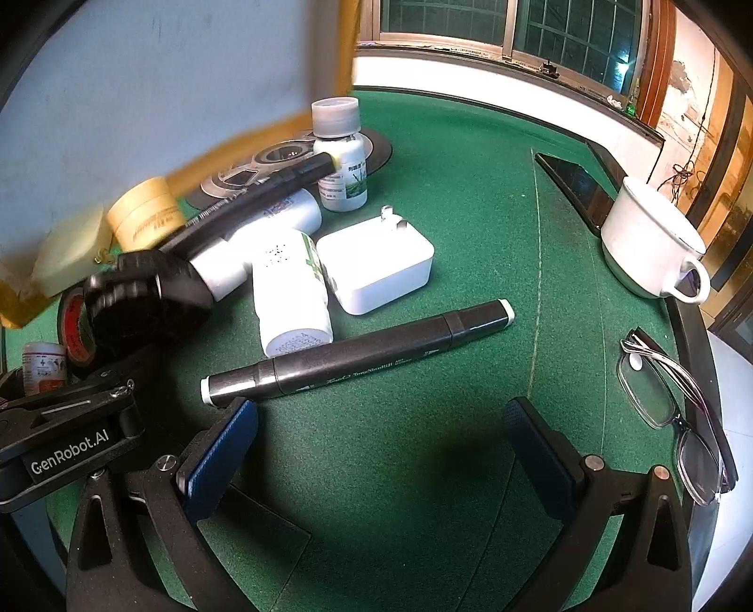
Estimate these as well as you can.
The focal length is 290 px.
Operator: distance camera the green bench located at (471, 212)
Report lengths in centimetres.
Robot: 19.4 cm
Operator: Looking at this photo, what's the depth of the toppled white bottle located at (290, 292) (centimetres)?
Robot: 11.0 cm
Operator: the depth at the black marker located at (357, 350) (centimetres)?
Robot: 11.2 cm
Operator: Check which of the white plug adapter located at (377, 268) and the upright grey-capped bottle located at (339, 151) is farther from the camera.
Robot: The upright grey-capped bottle
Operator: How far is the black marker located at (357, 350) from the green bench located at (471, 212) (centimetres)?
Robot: 14.5 cm
